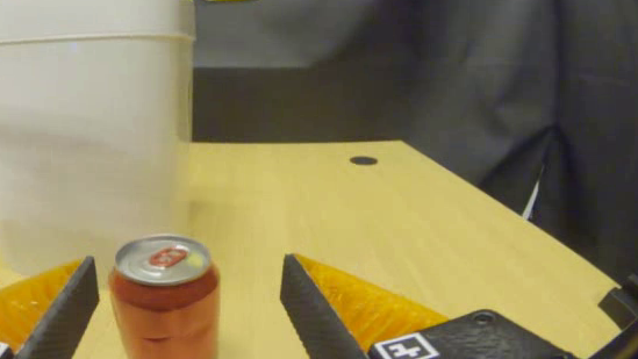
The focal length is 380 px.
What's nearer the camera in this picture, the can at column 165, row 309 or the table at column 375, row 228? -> the can
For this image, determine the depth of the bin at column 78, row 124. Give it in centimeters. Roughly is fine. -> about 22 cm
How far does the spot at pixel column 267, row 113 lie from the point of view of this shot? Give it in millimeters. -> about 821 mm
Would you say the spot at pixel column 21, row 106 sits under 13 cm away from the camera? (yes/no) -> no
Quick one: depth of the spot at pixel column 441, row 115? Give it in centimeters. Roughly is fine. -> about 86 cm
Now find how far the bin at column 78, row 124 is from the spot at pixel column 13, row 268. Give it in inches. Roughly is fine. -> about 8 in
